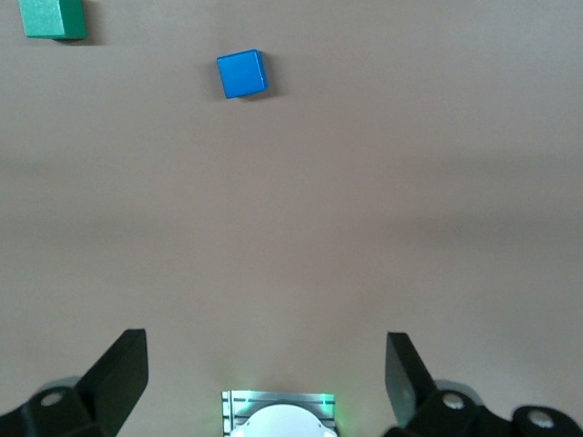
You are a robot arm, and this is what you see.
forward gap from fingertips along the gripper's pointing direction to the blue block at pixel (x=240, y=70) ... 35 cm
the blue block at pixel (x=240, y=70) lateral offset from the gripper axis ... left by 6 cm
